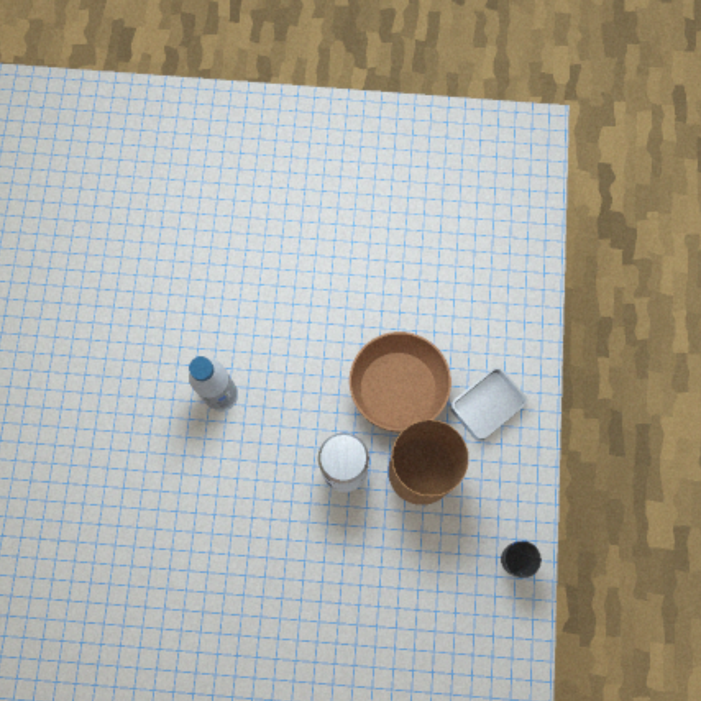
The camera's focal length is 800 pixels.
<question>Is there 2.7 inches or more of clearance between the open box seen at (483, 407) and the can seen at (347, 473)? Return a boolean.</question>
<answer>true</answer>
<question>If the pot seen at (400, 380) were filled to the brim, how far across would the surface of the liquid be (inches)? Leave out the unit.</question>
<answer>5.4</answer>
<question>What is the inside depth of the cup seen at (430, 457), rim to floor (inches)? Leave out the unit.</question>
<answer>5.6</answer>
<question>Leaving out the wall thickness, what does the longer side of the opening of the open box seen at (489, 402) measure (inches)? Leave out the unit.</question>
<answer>3.4</answer>
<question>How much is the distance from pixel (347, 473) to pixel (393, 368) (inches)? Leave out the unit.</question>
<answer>8.4</answer>
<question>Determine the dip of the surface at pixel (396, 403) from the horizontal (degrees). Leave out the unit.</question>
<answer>0</answer>
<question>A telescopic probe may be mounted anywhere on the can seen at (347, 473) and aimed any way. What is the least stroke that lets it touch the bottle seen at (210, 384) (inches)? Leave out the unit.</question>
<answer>6.0</answer>
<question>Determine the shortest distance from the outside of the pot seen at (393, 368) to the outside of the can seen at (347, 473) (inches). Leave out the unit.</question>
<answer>1.4</answer>
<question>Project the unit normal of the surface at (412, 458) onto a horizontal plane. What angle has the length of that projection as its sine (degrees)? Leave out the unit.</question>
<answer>0</answer>
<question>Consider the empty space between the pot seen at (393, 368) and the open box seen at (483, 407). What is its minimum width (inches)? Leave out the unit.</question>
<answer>0.6</answer>
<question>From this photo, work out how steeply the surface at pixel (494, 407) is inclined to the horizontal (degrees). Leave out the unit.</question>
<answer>0</answer>
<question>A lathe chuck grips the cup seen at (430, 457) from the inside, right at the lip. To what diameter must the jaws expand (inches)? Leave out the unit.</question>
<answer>3.7</answer>
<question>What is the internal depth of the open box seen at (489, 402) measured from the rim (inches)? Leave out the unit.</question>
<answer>0.8</answer>
